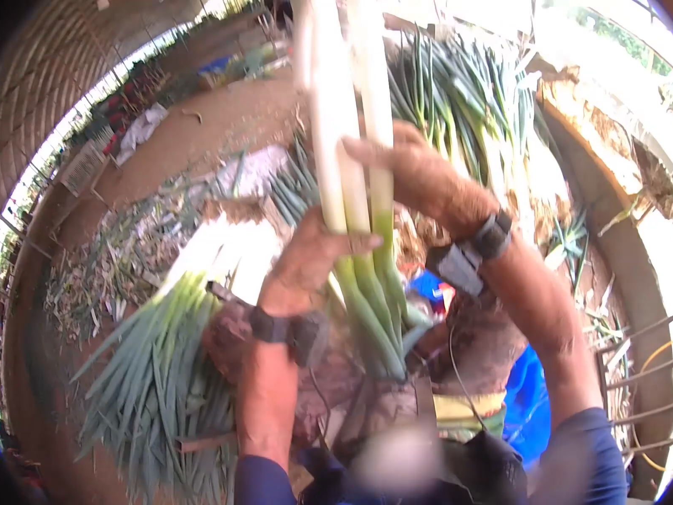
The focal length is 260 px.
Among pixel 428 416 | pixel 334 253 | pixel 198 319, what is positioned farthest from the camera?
pixel 198 319

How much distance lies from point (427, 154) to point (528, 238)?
0.79 meters

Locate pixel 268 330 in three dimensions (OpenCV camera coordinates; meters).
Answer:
(-0.079, 0.090, 0.284)

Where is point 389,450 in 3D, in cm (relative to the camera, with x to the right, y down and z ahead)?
(8.5, 32.5, 32.7)

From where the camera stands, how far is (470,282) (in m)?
0.24

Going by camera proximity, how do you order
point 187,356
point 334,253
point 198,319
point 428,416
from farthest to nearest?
point 198,319 → point 187,356 → point 428,416 → point 334,253

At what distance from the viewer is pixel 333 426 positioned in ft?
1.32

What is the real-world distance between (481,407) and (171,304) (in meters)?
0.73

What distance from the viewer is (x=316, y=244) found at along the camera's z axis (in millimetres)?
265

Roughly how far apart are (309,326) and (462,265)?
17.2 centimetres

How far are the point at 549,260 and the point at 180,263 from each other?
137.7cm

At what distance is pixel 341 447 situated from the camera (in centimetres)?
36.7

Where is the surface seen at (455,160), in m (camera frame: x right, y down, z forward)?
(0.417, -0.328, 0.802)

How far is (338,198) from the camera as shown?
25.7cm

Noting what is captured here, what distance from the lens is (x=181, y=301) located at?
0.56 metres

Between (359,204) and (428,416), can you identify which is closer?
(359,204)

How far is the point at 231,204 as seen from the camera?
2.620 feet

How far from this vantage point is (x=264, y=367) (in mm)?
284

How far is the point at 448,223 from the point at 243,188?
1323 mm

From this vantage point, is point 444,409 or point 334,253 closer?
point 334,253

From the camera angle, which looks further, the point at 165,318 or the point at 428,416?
the point at 165,318

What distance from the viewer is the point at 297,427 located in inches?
15.67

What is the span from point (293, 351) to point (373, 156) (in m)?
0.23
